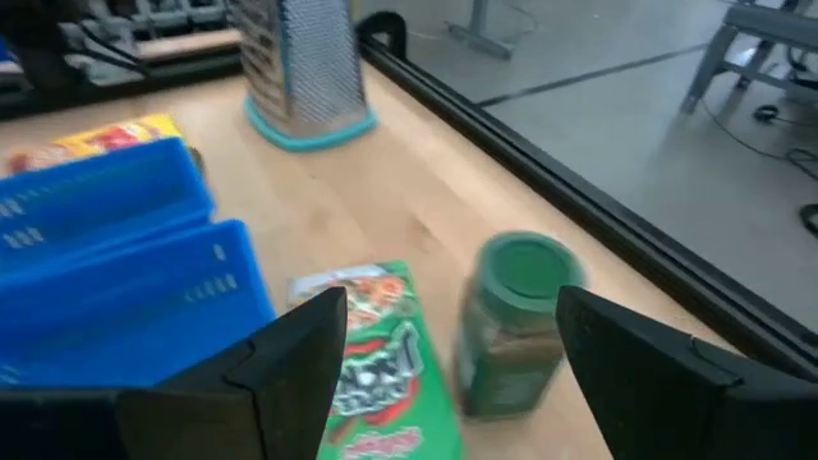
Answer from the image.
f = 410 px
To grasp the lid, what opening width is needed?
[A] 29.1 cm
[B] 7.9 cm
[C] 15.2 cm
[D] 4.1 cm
D
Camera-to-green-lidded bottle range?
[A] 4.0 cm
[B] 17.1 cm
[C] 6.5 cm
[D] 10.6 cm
B
